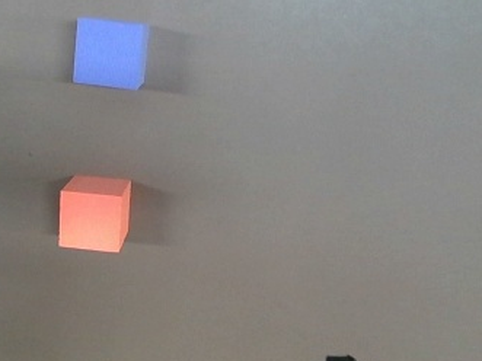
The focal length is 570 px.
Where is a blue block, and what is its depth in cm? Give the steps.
Position in the image: (111, 50)
Edges: (76, 50), (145, 57)
Size in the image = √((145 - 76)² + (57 - 50)²) = 69 px
Real size ≈ 6.5 cm
Distance from the camera = focal length × real size / size in the image = 570 × 6.5 / 69 = 53.7 cm
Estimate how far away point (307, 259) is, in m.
0.630
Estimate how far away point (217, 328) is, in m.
0.657
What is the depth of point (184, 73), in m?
0.582
